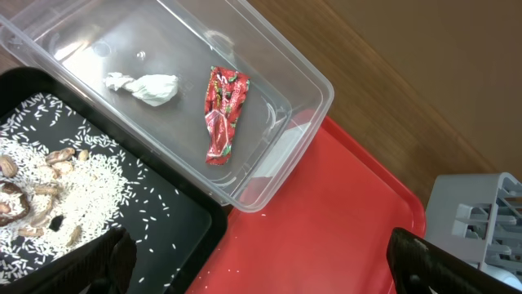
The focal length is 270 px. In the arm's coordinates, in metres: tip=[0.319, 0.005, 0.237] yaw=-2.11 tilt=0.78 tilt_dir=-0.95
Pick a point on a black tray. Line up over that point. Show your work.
Black tray: pixel (192, 229)
Where the gripper would land: (183, 220)
Offset right in the picture ≈ 0.011 m
Offset up in the picture ≈ -0.009 m
Picture right, in the arm's axes = (cos(yaw), sin(yaw)) = (cos(-2.11), sin(-2.11)) = (-0.513, -0.858)
Picture up, in the arm's axes = (-sin(yaw), cos(yaw)) = (0.858, -0.513)
Move = offset right * picture right + offset up * picture up = 0.011 * (-0.513, -0.858) + (-0.009) * (0.858, -0.513) = (-0.013, -0.005) m
Goal = tip + move = (0.319, 0.005) + (-0.013, -0.005) = (0.306, 0.000) m
Distance to move = sqrt((-0.013)^2 + (-0.005)^2) = 0.014 m
Lined up before moving (within 0.02 m)? 0.014 < 0.02, so yes
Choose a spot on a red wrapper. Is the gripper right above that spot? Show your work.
Red wrapper: pixel (229, 82)
Where the gripper would land: (183, 220)
Offset right in the picture ≈ 0.044 m
Offset up in the picture ≈ 0.183 m
Picture right, in the arm's axes = (cos(yaw), sin(yaw)) = (cos(-2.11), sin(-2.11)) = (-0.513, -0.858)
Picture up, in the arm's axes = (-sin(yaw), cos(yaw)) = (0.858, -0.513)
Move = offset right * picture right + offset up * picture up = 0.044 * (-0.513, -0.858) + 0.183 * (0.858, -0.513) = (0.134, -0.132) m
Goal = tip + move = (0.319, 0.005) + (0.134, -0.132) = (0.453, -0.127) m
Distance to move = sqrt(0.134^2 + (-0.132)^2) = 0.188 m
Lined up (within 0.02 m)? 0.188 >= 0.02, so no
